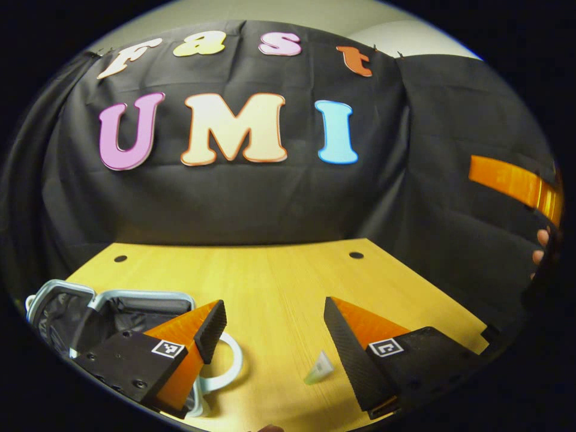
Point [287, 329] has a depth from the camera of 311 millimeters.
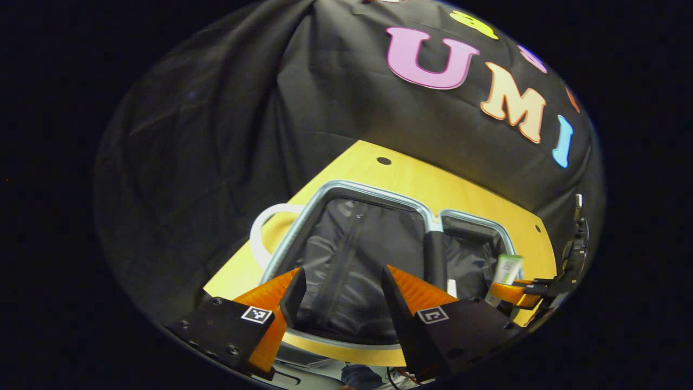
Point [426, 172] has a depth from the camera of 576 millimeters.
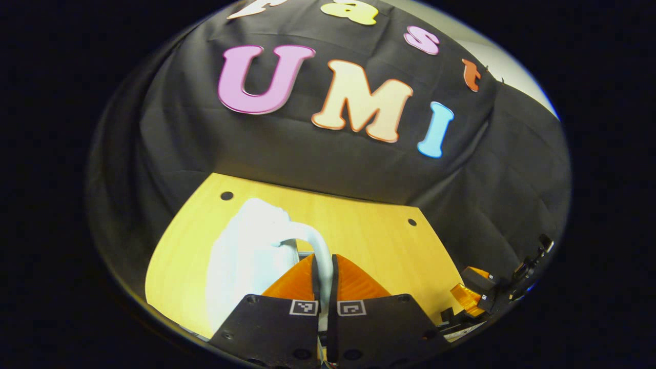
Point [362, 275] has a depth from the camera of 96 millimeters.
